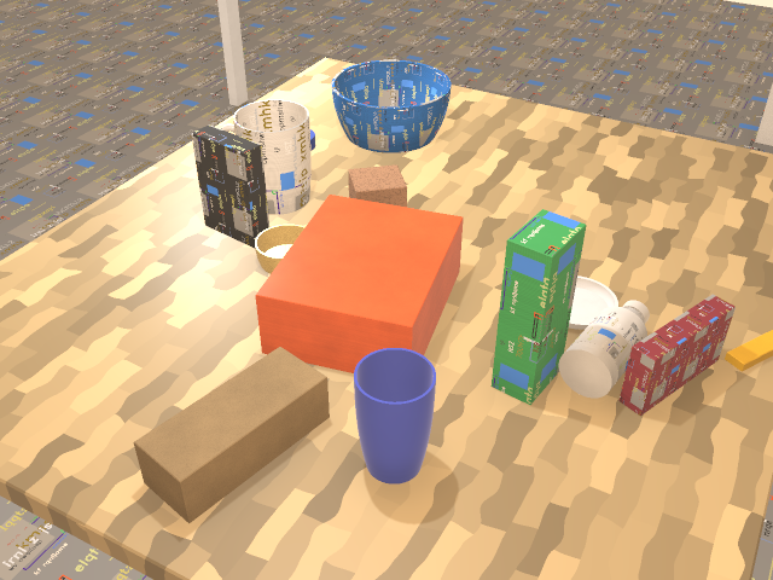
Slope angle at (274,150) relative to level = 89 deg
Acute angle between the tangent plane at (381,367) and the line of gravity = 1 deg
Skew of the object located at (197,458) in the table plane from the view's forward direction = 42 deg
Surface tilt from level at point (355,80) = 83 deg
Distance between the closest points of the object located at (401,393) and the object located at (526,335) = 10.7 centimetres
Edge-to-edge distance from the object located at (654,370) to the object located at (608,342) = 0.6 centimetres
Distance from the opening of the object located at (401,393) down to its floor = 10.3 centimetres
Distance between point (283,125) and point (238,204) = 16.7 centimetres
